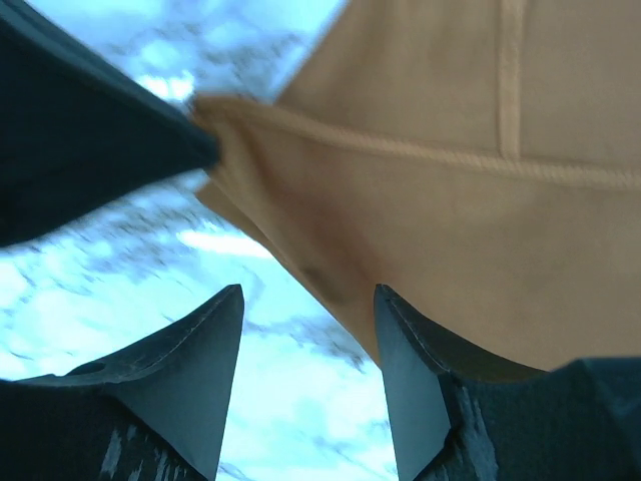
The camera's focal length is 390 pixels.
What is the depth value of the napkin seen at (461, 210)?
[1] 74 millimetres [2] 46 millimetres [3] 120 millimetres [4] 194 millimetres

4

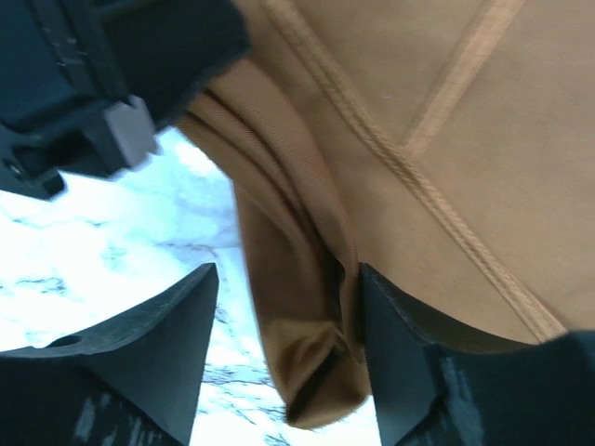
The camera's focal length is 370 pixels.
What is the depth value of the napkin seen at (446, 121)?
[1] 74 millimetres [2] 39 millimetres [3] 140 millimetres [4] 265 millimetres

3

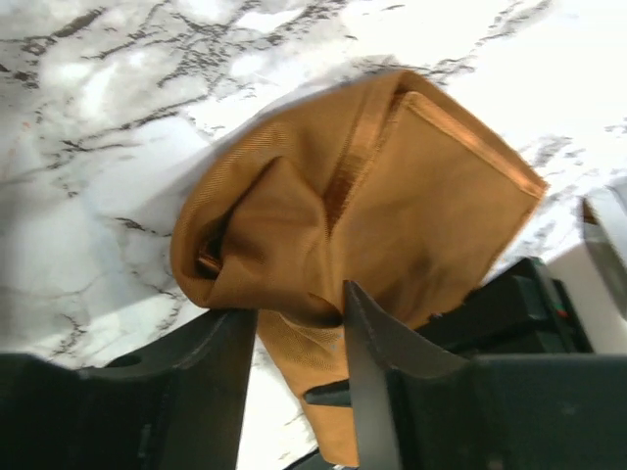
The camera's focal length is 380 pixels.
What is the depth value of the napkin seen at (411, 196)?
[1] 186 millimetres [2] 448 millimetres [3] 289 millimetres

1

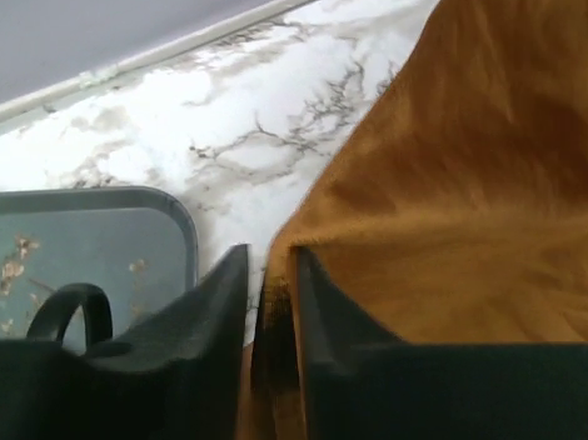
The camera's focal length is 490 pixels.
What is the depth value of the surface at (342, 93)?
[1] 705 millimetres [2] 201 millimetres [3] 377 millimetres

3

